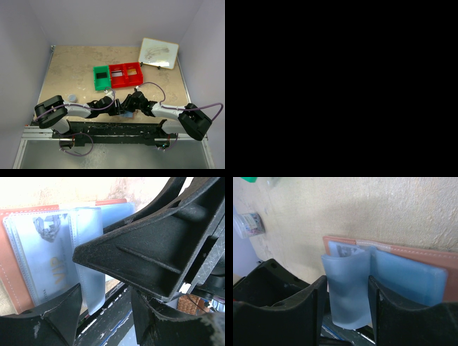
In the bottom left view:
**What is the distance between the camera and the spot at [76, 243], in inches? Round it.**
5

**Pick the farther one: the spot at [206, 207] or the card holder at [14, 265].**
card holder at [14, 265]

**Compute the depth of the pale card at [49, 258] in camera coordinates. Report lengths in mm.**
123

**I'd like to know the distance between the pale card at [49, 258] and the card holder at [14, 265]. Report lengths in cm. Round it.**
3

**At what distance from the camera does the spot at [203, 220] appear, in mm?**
84

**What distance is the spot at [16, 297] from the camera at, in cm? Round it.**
11

